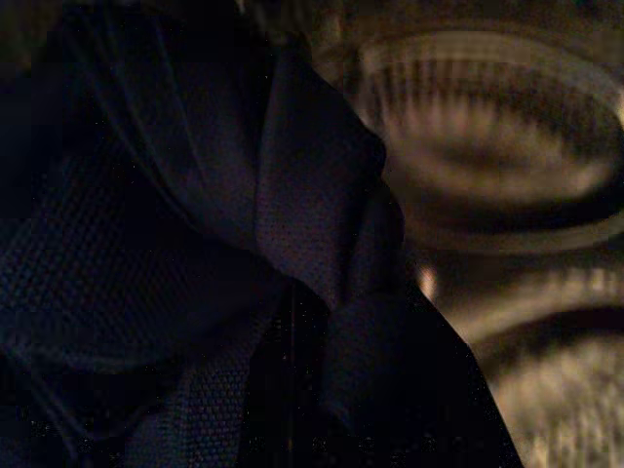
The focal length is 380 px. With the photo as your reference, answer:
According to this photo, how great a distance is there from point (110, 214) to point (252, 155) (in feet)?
0.111

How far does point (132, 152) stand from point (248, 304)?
0.046 m

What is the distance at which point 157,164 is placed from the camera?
0.292ft

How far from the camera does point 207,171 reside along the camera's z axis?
0.089m

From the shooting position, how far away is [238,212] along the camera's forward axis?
0.296 feet

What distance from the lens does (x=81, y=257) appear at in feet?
0.265

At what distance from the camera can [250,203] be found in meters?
0.089

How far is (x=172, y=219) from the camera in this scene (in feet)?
0.303

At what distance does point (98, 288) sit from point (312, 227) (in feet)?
0.157

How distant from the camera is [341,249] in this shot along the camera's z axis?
84mm

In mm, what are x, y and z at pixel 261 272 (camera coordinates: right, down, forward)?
(-13, 10, 100)

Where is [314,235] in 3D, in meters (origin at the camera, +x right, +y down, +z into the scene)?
(0.001, 0.000, 0.084)

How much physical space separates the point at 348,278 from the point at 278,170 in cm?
2.9

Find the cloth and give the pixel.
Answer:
(245, 245)

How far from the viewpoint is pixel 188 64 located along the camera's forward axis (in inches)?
3.47
